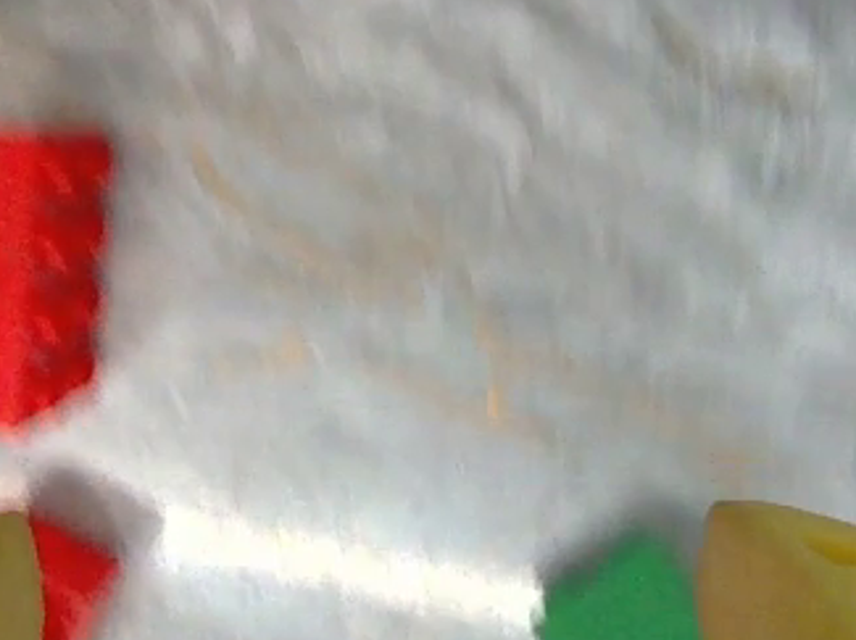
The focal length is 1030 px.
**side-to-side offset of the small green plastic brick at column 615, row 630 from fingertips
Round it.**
Roughly 5 cm right.

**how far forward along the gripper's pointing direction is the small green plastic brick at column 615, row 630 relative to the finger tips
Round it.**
Around 8 cm forward.

